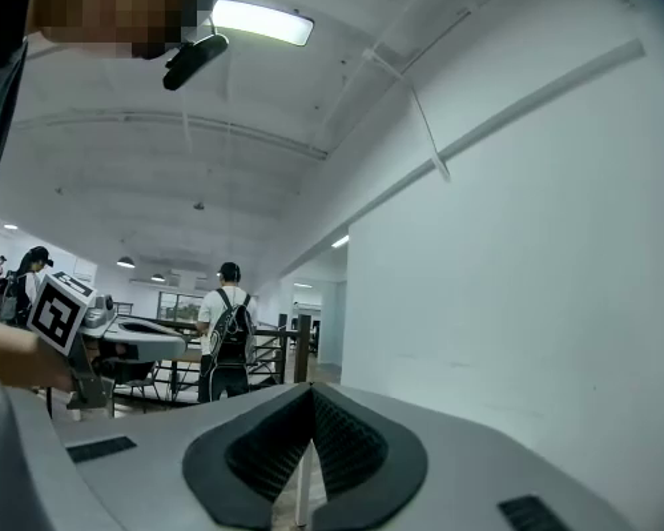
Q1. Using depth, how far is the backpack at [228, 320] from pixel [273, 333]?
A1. 1.23 m.

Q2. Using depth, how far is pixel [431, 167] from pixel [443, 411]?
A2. 1.36 m.

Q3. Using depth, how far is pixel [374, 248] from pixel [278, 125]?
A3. 2.02 m.

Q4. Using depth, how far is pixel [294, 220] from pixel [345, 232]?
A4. 1.83 m.

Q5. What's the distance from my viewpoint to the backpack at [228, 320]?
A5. 1.39 m.

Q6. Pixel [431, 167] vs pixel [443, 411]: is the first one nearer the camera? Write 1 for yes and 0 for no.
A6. 0

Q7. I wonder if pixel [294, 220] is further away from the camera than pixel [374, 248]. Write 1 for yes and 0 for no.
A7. 1

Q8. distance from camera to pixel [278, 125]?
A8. 2.23 m.

